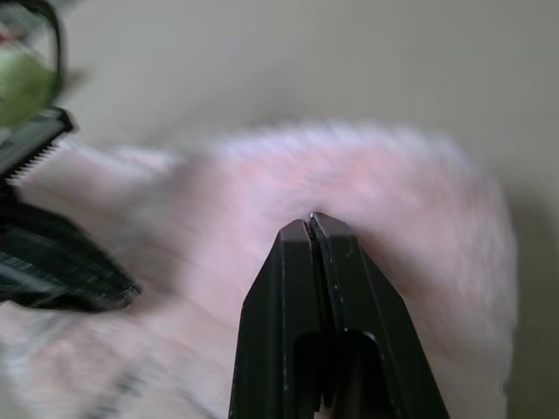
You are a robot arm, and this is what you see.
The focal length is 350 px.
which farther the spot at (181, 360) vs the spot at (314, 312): the spot at (181, 360)
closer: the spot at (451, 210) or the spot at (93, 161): the spot at (451, 210)
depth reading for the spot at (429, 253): 3 inches
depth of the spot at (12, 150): 6 inches
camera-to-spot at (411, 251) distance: 3 inches
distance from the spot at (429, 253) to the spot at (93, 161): 7 inches
